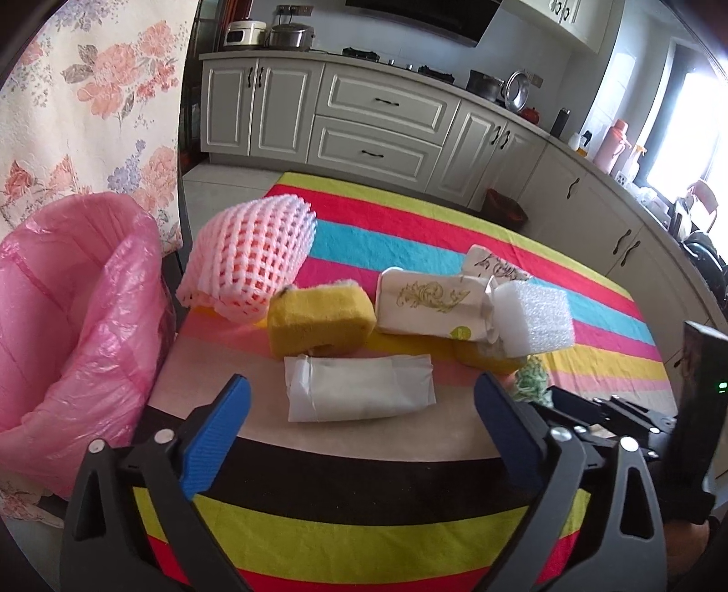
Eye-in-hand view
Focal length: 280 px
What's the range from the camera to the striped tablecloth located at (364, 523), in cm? Approx. 12.9 cm
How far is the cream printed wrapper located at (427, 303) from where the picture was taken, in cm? Approx. 20.9 cm
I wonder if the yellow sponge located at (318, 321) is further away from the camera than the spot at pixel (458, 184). No
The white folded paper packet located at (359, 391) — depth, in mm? Approx. 164 mm
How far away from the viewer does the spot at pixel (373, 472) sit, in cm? Approx. 15.3 cm
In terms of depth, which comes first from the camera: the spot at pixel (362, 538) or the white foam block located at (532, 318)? The spot at pixel (362, 538)
